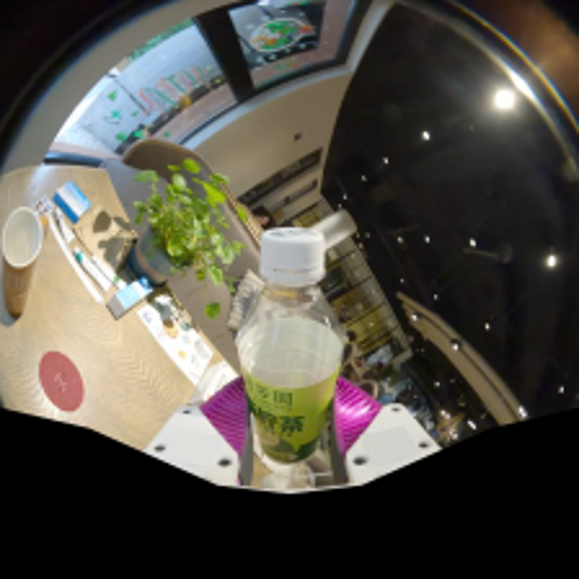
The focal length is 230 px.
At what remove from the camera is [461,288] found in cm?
294.3

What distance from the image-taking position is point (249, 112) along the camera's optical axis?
1355mm

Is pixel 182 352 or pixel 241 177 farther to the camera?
pixel 241 177

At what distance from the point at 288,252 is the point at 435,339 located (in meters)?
5.632

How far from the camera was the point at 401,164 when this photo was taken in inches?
103.56

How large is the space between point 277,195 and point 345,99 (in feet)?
10.216

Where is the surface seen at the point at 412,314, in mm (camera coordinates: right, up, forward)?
(3019, -641, 5028)

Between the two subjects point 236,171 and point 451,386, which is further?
point 451,386

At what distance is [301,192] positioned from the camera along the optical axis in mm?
5728

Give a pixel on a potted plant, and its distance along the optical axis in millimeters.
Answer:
(189,221), 408 millimeters

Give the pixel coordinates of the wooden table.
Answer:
(104, 350)

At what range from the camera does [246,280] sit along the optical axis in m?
1.408

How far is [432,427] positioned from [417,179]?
6.254 meters

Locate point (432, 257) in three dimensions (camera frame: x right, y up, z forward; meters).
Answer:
(2.462, 0.540, 3.331)

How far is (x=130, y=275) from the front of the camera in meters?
0.420

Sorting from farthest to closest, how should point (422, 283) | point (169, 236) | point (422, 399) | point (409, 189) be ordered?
point (422, 399) > point (422, 283) > point (409, 189) > point (169, 236)

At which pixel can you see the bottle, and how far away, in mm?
(288, 363), 89 mm

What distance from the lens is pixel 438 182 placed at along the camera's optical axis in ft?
7.256

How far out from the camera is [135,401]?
0.274m

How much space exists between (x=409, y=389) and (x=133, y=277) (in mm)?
6959
